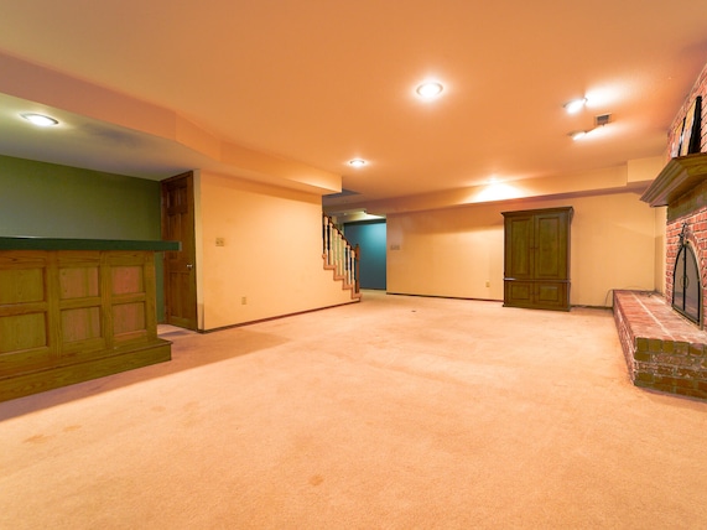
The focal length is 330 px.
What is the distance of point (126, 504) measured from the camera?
55.4 inches

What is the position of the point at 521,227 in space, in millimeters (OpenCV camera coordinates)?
(3359, -752, 6376)

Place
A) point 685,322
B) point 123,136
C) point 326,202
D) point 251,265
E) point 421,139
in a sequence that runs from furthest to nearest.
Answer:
point 326,202
point 251,265
point 421,139
point 123,136
point 685,322

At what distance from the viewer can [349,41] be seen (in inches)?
91.6

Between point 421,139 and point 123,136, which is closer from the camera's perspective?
point 123,136

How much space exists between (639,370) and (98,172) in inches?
269

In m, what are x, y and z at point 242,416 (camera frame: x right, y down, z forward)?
(-0.72, 0.99, 2.16)

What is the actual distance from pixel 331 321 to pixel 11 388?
11.7 feet

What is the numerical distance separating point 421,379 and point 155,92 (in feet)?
11.4

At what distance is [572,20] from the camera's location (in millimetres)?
2096

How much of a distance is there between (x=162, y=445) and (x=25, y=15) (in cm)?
272

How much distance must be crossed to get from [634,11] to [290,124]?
3053 millimetres

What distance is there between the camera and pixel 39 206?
440cm

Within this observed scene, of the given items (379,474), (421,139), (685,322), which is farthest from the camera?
(421,139)

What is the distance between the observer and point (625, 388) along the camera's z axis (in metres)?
2.44

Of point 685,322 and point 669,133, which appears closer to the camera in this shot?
point 685,322

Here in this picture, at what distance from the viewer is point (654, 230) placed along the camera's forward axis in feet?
18.6

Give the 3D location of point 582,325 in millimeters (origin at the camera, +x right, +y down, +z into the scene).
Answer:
(3416, 892, 4741)

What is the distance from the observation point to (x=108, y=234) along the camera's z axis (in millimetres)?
5052

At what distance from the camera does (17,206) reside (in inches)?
168

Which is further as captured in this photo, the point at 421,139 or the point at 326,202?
the point at 326,202

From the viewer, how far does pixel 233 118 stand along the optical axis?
11.8ft

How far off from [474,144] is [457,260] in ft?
12.9
